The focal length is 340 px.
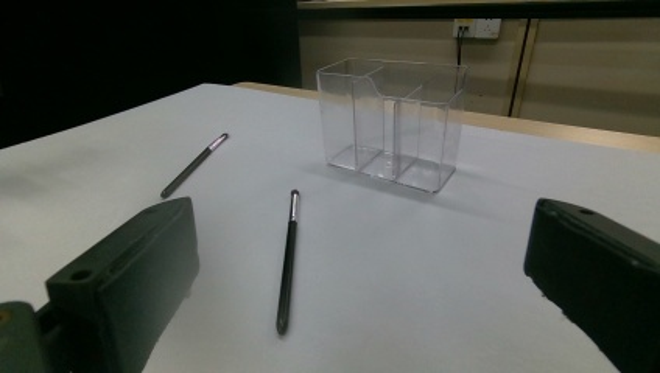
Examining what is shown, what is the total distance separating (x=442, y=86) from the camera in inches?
12.28

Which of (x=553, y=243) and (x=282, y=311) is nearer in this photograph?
(x=553, y=243)

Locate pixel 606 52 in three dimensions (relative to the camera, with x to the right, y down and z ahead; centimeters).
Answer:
(95.5, -46.2, 115.8)

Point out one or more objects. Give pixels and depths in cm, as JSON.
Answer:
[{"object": "organizer", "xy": [391, 122], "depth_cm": 29.5}]

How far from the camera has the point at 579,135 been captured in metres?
0.424

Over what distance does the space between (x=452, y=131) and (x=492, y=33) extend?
1.268 meters

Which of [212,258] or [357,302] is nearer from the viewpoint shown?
[357,302]

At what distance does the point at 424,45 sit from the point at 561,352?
149.4 cm

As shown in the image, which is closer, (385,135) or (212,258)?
(212,258)

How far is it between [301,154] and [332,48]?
57.88 inches

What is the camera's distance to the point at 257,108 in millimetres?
555

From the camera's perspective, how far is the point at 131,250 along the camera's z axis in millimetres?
65

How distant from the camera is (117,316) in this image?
6.0cm

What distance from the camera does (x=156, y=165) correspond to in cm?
40.7

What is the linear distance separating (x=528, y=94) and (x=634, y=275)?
5.078 ft

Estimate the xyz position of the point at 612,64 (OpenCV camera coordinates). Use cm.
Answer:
(98.0, -42.1, 116.3)

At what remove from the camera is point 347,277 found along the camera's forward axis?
0.766 ft

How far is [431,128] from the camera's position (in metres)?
0.277
